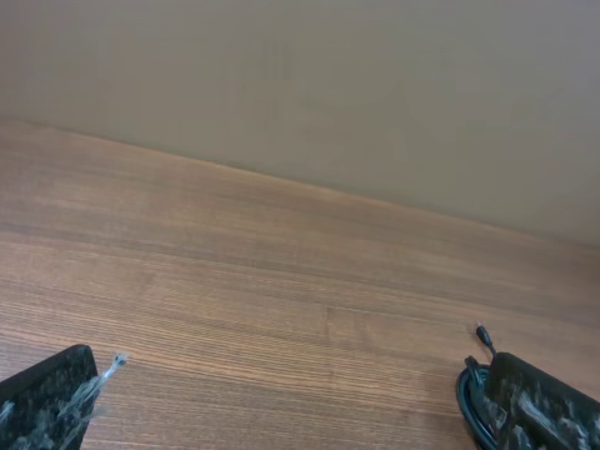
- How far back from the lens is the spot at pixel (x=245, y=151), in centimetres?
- 61.0 centimetres
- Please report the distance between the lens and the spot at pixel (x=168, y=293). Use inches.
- 13.8 inches
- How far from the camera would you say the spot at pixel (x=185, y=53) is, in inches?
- 21.1 inches
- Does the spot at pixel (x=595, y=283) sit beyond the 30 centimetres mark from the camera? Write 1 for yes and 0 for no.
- 1
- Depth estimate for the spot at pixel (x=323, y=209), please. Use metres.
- 0.566 metres
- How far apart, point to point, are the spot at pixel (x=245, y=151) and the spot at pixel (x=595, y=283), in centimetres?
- 54.7 centimetres
